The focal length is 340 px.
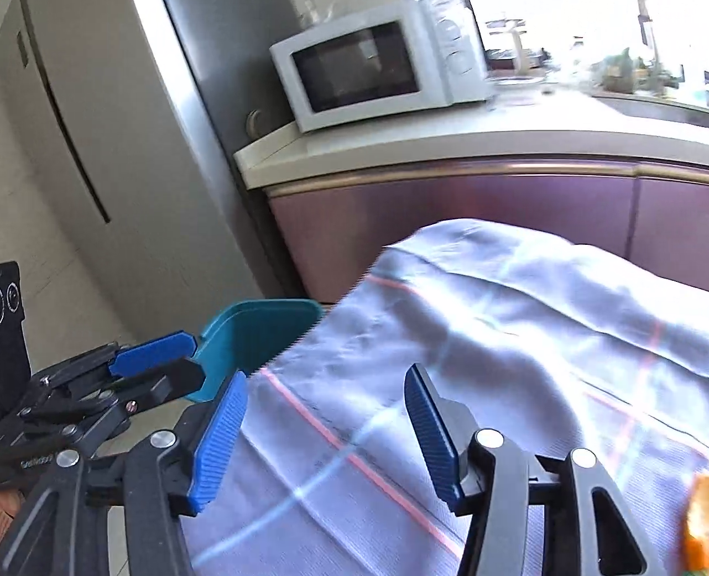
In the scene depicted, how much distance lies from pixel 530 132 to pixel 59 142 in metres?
1.182

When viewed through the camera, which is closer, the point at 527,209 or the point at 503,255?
the point at 503,255

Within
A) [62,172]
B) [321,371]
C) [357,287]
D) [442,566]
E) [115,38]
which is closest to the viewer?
[442,566]

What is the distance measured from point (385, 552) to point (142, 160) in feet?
2.591

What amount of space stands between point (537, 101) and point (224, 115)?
2.175ft

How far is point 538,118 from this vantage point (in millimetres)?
462

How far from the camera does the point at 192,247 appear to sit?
0.731 m

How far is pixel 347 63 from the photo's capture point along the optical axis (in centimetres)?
61.8

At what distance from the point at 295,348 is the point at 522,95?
0.699 m

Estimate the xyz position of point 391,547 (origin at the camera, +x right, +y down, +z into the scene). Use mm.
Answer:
(25, 149, 153)

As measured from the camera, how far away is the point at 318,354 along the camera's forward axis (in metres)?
0.294

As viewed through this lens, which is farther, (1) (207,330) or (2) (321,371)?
(1) (207,330)

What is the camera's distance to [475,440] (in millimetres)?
76

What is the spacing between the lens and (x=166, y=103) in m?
0.489

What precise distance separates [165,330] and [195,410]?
47.88 inches

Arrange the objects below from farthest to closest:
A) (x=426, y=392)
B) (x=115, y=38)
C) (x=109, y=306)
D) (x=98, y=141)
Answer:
(x=109, y=306) > (x=98, y=141) > (x=115, y=38) > (x=426, y=392)

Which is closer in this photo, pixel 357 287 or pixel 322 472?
pixel 322 472

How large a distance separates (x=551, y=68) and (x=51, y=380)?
1.171m

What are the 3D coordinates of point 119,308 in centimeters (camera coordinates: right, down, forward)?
(-98.6, 8.5, 118.5)

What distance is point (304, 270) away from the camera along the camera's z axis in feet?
2.574

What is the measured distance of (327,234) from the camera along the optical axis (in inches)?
27.00

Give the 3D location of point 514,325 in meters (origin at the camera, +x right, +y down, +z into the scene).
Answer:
(0.130, 0.030, 0.252)

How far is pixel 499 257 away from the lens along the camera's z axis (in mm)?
313
